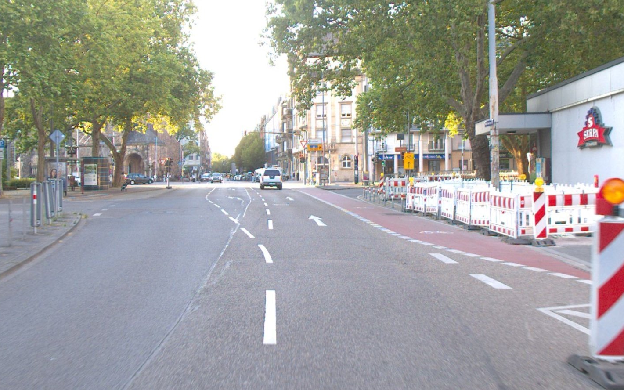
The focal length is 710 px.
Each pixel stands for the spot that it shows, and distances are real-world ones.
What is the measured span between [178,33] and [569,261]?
55.4 m

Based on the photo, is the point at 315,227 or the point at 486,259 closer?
the point at 486,259

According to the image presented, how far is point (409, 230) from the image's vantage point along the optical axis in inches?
772

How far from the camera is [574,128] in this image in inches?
977

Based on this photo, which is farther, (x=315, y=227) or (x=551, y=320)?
(x=315, y=227)

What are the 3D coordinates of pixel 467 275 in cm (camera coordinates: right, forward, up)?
(244, 1130, -120)

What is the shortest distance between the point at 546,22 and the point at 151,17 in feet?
135

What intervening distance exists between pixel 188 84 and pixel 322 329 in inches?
2267

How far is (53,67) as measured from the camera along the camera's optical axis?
40814 millimetres

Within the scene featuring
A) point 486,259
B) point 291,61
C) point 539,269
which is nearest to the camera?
point 539,269

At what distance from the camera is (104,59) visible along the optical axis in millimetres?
45710

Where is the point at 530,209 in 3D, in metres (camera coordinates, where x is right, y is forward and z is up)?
(5.07, 16.61, -0.33)

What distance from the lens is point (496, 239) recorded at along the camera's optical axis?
17.4 m

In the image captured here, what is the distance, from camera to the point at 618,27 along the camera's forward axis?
77.8 feet

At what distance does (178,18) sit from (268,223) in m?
46.6

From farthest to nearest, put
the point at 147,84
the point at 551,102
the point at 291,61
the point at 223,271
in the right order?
the point at 147,84 → the point at 291,61 → the point at 551,102 → the point at 223,271

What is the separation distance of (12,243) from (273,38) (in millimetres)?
26071

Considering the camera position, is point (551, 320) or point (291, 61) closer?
point (551, 320)

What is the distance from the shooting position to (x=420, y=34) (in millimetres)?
25056

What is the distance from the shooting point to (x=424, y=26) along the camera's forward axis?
2565 centimetres

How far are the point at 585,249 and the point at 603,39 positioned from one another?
14.5 m

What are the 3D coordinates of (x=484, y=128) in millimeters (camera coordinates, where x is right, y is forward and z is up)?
(7254, 29930, 2674)

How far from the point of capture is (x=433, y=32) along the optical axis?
25.3 meters
